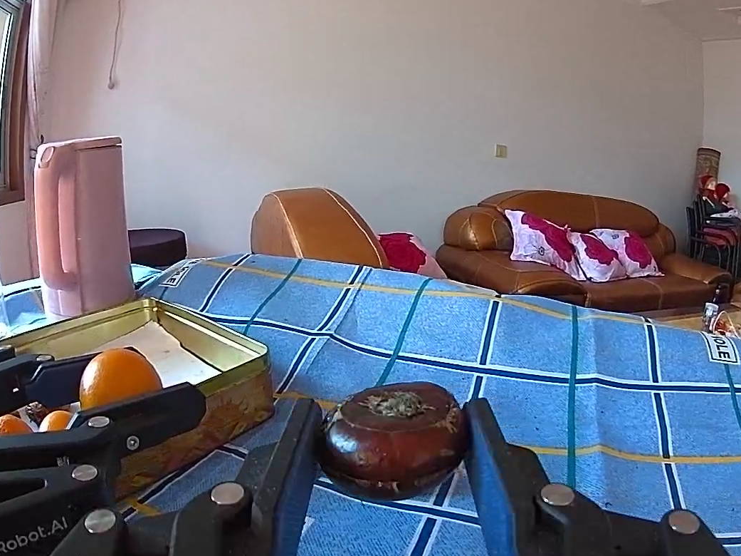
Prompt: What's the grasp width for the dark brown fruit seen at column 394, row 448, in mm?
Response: approx. 37 mm

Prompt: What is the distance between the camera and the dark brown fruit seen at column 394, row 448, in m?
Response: approx. 0.097 m

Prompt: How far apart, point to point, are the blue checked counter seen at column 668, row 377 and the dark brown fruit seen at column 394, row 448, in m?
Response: approx. 0.324 m

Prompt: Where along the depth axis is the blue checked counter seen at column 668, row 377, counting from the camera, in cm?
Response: approx. 31.4 cm

